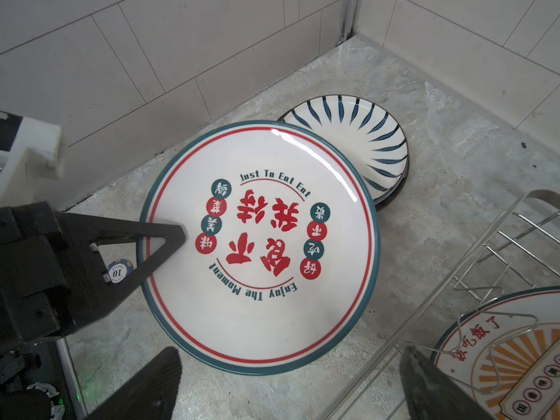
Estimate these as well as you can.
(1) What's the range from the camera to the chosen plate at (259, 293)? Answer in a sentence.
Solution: Along the camera's viewing axis, the chosen plate at (259, 293) is 213 mm out.
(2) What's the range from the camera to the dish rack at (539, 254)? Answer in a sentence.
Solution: Along the camera's viewing axis, the dish rack at (539, 254) is 314 mm out.
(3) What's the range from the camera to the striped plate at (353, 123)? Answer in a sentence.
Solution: Along the camera's viewing axis, the striped plate at (353, 123) is 382 mm out.
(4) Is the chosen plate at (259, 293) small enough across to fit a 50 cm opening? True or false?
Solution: True.
